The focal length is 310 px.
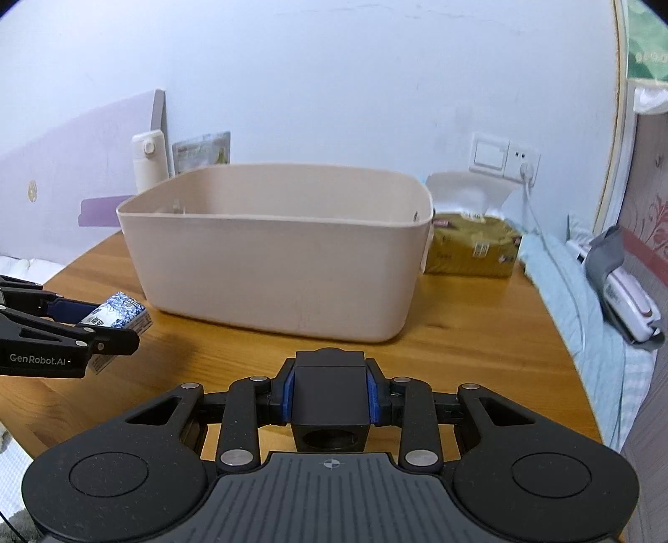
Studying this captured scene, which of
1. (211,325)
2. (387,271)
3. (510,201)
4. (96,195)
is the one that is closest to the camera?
(387,271)

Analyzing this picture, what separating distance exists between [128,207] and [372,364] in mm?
292

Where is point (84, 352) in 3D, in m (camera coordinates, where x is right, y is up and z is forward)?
(-0.134, -0.041, 0.124)

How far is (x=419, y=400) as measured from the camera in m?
0.080

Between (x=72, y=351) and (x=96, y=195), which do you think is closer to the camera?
(x=72, y=351)

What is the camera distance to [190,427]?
0.225 feet

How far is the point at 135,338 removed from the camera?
0.583ft

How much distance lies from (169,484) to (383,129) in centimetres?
72.2

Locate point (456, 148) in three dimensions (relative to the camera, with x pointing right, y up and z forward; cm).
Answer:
(27.8, 28.3, 63.7)

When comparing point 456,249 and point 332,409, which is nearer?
point 332,409

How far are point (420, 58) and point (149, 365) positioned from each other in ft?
2.386

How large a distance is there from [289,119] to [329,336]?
1.937 ft

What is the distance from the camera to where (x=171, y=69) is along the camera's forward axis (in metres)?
0.635

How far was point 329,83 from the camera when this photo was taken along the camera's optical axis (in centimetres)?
61.8

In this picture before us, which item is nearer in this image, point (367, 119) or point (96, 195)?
point (367, 119)

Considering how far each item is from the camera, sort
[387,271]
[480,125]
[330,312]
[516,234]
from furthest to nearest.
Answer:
[480,125] > [516,234] > [330,312] > [387,271]

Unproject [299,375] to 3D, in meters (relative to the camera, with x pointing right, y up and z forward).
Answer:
(-0.013, -0.040, 0.115)

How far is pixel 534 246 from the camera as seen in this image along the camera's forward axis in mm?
475

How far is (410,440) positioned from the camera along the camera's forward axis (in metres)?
0.062

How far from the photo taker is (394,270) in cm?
22.3

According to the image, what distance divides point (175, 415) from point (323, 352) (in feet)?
0.234

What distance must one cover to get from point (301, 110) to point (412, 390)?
2.339ft

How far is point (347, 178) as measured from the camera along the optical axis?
386 mm
